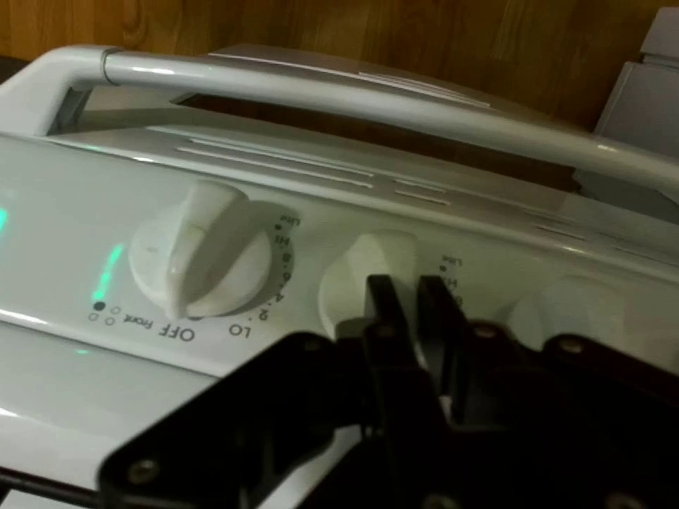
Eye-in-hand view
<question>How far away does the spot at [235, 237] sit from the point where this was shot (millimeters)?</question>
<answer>About 180 millimeters</answer>
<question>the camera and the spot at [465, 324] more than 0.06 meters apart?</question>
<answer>Yep</answer>
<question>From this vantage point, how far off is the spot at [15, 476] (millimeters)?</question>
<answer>About 158 millimeters</answer>
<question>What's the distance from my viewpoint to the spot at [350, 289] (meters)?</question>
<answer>About 0.181 meters</answer>
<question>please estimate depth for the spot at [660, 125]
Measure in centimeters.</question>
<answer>About 76.3 centimeters</answer>
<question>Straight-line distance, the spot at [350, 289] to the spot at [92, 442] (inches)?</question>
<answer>About 3.7 inches</answer>
